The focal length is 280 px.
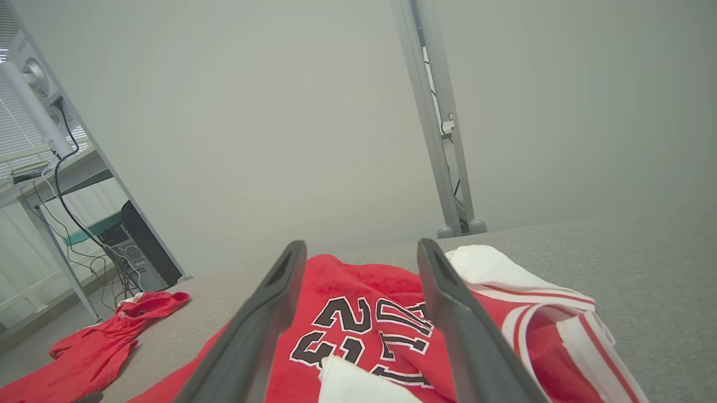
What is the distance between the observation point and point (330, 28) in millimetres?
565

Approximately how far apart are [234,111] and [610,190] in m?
0.859

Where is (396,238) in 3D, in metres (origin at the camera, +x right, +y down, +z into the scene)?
(0.105, 0.101, 0.727)

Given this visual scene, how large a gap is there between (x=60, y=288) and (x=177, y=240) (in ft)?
5.511

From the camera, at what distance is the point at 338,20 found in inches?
21.85

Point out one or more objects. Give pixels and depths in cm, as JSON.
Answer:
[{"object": "garment", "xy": [358, 314], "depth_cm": 28.5}]

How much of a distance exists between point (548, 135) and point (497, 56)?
0.186 metres

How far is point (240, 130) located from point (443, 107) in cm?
49.6

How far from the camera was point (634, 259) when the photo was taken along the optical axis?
0.255 meters

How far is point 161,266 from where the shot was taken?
136.8cm

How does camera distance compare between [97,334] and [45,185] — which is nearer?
[97,334]

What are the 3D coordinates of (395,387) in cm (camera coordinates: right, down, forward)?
(2.4, 11.5, 16.8)

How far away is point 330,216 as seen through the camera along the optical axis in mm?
749

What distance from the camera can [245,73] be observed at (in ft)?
2.108

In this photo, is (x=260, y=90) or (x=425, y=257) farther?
(x=260, y=90)

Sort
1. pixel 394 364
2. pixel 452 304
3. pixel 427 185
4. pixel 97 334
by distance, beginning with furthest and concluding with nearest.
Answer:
pixel 427 185, pixel 97 334, pixel 394 364, pixel 452 304

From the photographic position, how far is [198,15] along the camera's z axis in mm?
612

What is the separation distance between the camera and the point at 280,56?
2.003 feet
